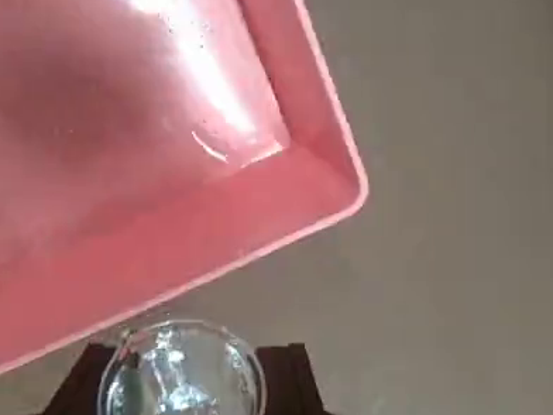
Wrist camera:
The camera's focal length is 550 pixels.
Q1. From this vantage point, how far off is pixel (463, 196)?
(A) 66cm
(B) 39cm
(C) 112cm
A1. (B) 39cm

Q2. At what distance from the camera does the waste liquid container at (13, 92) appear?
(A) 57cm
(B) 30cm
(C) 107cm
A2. (B) 30cm

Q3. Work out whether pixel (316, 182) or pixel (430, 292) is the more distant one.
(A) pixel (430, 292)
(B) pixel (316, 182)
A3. (A) pixel (430, 292)

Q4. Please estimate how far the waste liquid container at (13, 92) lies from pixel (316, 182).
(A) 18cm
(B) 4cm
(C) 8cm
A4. (A) 18cm

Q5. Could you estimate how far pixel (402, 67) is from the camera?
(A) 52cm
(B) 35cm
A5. (B) 35cm

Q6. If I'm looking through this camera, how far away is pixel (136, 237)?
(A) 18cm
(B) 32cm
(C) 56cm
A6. (B) 32cm

